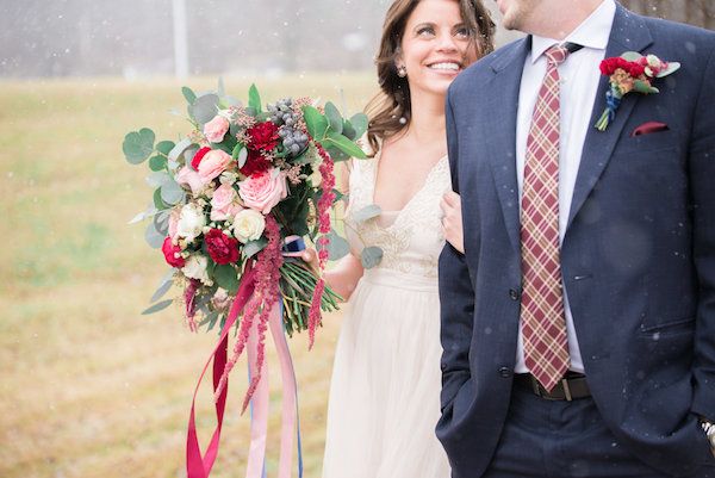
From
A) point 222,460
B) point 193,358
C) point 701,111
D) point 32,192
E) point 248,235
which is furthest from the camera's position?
point 32,192

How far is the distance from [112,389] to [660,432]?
22.7 ft

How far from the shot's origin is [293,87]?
461 inches

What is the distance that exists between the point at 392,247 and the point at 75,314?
7.22m

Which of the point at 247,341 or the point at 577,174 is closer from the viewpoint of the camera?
the point at 577,174

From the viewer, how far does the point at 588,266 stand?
7.17 ft

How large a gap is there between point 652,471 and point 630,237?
516 mm

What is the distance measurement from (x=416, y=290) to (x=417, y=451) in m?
0.50

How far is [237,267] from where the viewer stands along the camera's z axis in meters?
2.86

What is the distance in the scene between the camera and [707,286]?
2.18 meters

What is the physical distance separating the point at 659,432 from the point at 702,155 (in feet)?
1.97

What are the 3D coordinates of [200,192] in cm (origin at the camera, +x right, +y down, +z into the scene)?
(-43, -13, 277)

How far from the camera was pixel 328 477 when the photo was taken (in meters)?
3.26

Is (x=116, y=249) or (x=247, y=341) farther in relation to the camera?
(x=116, y=249)

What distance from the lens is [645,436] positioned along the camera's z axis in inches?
84.4

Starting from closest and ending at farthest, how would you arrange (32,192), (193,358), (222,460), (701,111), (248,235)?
(701,111)
(248,235)
(222,460)
(193,358)
(32,192)

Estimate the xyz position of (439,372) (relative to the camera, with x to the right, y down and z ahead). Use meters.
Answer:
(0.25, 0.41, 3.10)

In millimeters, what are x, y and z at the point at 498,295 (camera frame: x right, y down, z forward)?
(326, 129, 2320)

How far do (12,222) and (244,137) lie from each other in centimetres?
881

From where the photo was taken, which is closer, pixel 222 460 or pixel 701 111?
pixel 701 111

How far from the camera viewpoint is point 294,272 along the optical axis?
2.90 m

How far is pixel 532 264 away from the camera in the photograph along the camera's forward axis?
228 cm

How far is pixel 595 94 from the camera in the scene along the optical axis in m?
2.25
